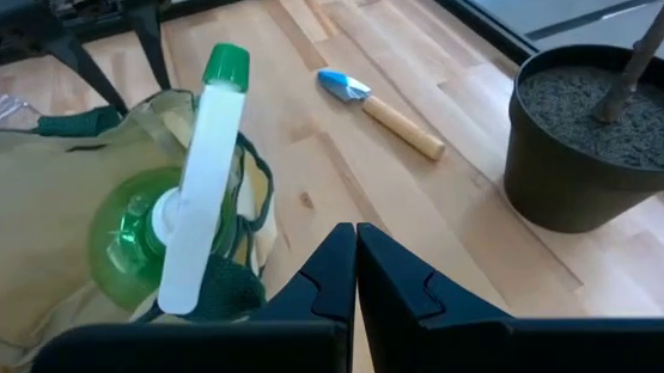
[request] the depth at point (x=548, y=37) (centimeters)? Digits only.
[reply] 187.9
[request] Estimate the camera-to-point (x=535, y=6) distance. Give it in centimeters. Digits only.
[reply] 205.5
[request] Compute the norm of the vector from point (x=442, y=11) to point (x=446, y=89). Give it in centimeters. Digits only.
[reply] 15.9
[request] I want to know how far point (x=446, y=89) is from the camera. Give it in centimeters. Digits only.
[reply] 40.7
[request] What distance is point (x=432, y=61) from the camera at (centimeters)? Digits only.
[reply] 43.7
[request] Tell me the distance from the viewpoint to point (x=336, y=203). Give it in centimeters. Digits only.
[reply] 32.7
